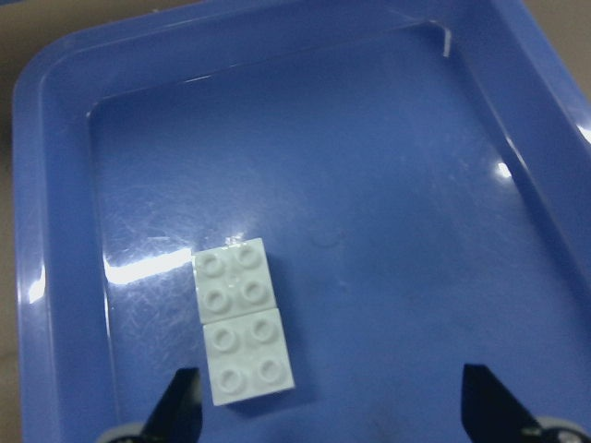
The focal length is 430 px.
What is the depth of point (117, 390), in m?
0.19
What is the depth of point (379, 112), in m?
0.24
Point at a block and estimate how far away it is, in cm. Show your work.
Position in the image: (249, 366)
Edge pixels: (237, 317), (255, 396)
Span in pixels = √((255 − 237)² + (396 − 317)²) = 81 px
Physical span ≈ 3.2 cm
Depth = focal length × physical span ÷ span in pixels = 430 × 3.2 ÷ 81 = 17.0 cm
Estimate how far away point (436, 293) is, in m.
0.20
